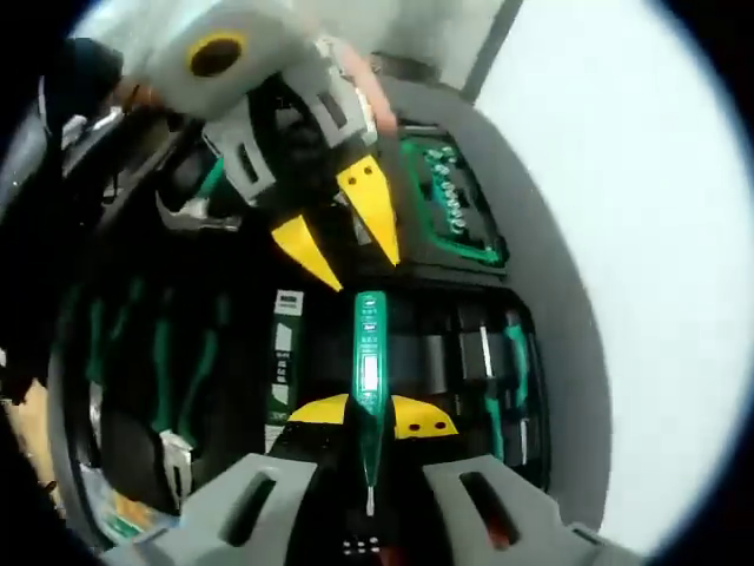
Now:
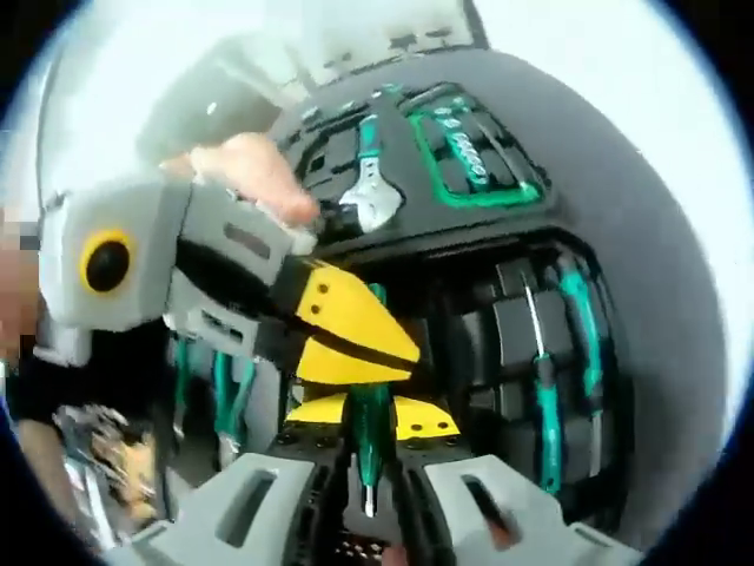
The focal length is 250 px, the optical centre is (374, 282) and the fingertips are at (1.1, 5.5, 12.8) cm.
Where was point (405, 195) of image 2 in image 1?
[399, 218]
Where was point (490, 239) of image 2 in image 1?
[463, 284]
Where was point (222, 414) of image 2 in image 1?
[165, 410]
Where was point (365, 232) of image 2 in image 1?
[361, 242]
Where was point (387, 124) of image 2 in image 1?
[384, 140]
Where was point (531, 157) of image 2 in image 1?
[498, 227]
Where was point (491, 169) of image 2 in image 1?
[468, 225]
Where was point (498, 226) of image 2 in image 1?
[469, 276]
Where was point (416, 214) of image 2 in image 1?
[407, 240]
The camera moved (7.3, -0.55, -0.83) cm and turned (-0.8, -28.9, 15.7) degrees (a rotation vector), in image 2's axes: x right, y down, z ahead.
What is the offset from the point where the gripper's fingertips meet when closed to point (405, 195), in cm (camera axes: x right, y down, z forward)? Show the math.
Same point in image 1: (399, 218)
Lens distortion: small
Corrected for the turn = (399, 218) rotated by (0.8, 28.9, -15.7) degrees = (520, 177)
Shift in x = 520 - 405 = 115 px
Pixels from centre = 520 - 374 = 146 px
Depth = (focal length · move right - pixels from centre · move ahead) / shift = (250 · 7.3 - 146 · (-0.83)) / 115 = (1825 - (-121.18)) / 115 = 1946.18 / 115 = 16.9 cm
Right of the camera ≈ 2.2 cm
Down from the camera ≈ -6.2 cm
Offset = (right, down, depth) - fingertips = (2.2, -6.2, 16.9) - (1.1, 5.5, 12.8) = (1.1, -11.7, 4.1) cm
Between the fingers? no
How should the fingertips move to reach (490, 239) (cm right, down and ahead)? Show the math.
Same point in image 1: (463, 284)
Lens distortion: small
Corrected for the turn = (463, 284) rotated by (0.8, 28.9, -15.7) degrees = (649, 224)
Shift in x = 649 - 490 = 159 px
Pixels from centre = 649 - 374 = 275 px
Depth = (focal length · move right - pixels from centre · move ahead) / shift = (250 · 7.3 - 275 · (-0.83)) / 159 = (1825 - (-228.25)) / 159 = 2053.25 / 159 = 12.9 cm
Right of the camera ≈ 6.6 cm
Down from the camera ≈ -2.4 cm
Offset = (right, down, depth) - fingertips = (6.6, -2.4, 12.9) - (1.1, 5.5, 12.8) = (5.5, -7.9, 0.1) cm
Between the fingers? no
